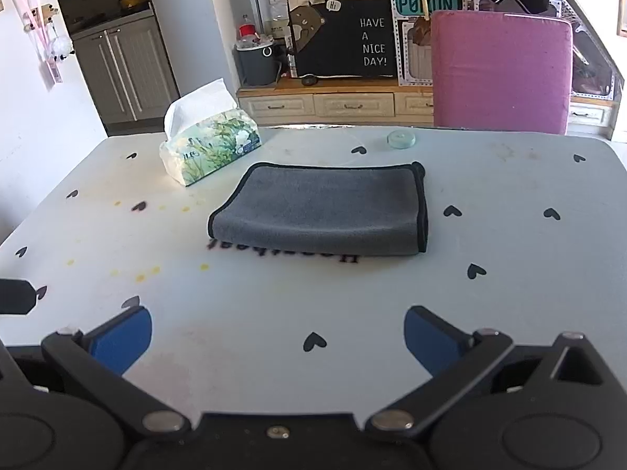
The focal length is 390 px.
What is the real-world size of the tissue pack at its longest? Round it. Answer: ~19 cm
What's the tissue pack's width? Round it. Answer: ~9 cm
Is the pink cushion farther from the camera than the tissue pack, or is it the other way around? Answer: the pink cushion
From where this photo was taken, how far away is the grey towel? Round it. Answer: ~56 cm
